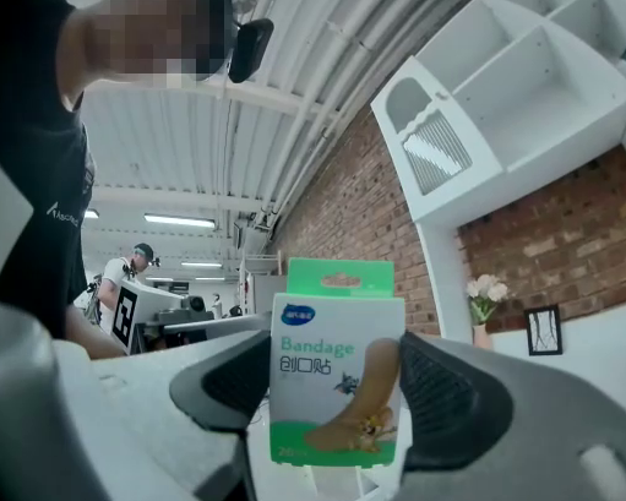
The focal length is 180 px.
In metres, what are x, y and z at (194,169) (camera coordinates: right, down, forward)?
(-1.821, -1.183, 2.469)

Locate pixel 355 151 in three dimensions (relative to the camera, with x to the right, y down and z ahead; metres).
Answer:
(0.353, -0.851, 1.436)

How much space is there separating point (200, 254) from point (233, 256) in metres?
1.02

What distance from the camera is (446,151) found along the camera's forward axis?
43.5 cm

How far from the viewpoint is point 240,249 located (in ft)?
15.84

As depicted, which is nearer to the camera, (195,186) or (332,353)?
(332,353)

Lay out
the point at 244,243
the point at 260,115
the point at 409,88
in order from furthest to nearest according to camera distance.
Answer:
the point at 244,243, the point at 260,115, the point at 409,88

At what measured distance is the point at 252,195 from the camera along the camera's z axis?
323.0 cm

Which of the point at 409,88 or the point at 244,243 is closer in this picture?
the point at 409,88

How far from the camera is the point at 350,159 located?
150.3 centimetres

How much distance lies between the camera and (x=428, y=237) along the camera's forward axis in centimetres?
54.2

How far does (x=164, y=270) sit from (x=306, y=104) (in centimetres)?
598.7

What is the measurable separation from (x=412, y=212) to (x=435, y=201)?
0.09 metres

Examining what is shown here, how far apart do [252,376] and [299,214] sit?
2.65 metres

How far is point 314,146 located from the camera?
1.82 meters

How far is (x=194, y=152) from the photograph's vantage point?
2172 mm

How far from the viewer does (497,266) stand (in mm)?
516

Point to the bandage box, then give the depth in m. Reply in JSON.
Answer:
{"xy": [336, 374], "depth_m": 0.095}
